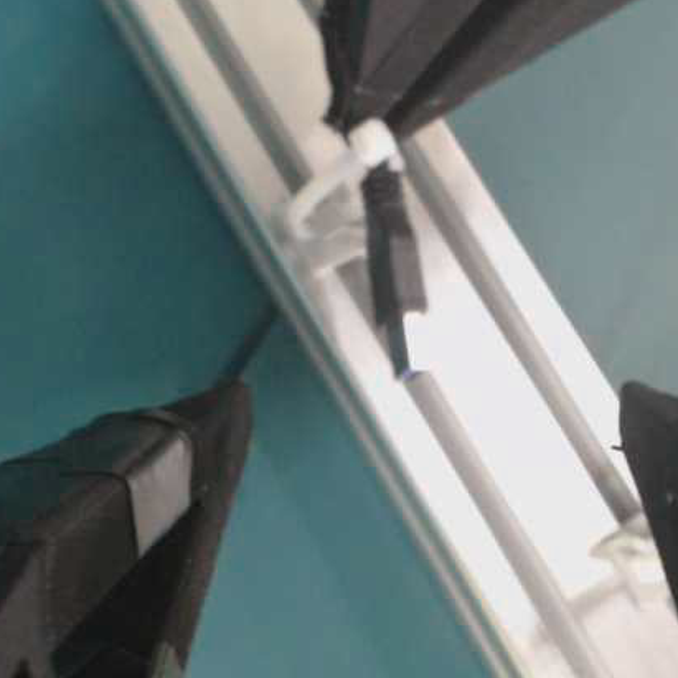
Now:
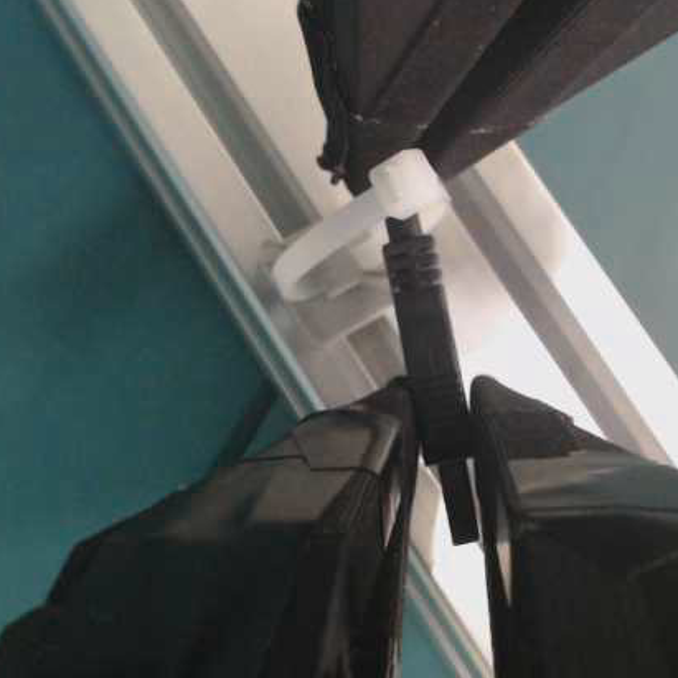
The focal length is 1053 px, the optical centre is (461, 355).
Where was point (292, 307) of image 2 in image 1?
[298, 244]
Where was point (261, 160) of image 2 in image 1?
[278, 144]
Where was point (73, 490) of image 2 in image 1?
[133, 367]
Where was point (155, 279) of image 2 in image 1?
[195, 225]
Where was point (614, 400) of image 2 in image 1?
[511, 318]
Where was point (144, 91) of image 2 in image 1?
[198, 91]
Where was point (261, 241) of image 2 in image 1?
[276, 198]
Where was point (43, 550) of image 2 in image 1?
[111, 405]
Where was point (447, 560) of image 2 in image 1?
[393, 416]
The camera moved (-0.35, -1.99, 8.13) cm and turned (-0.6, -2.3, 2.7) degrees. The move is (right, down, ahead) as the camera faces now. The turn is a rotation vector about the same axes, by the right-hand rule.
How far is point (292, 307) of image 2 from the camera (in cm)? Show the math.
Same point in image 1: (298, 244)
Lens distortion: small
Without the rotation = (298, 244) rotated by (0.6, 2.3, -2.7) degrees = (336, 240)
Shift in y = 240 − 307 = -67 px
Pixels from centre = 240 − 355 = -115 px
Depth = (focal length × move down − pixels from centre × move ahead) / shift = (1053 × (-1.99) − (-115) × 8.13) / (-67) = (-2095.47 − (-934.95)) / (-67) = -1160.52 / (-67) = 17.3 cm
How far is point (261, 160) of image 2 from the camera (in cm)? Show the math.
Same point in image 1: (278, 144)
Lens distortion: small
Without the rotation = (278, 144) rotated by (0.6, 2.3, -2.7) degrees = (311, 142)
Shift in x = 311 − 261 = 50 px
Pixels from centre = 311 − 461 = -150 px
Depth = (focal length × move right − pixels from centre × move ahead) / shift = (1053 × (-0.35) − (-150) × 8.13) / 50 = (-368.55 − (-1219.5)) / 50 = 850.95 / 50 = 17.0 cm
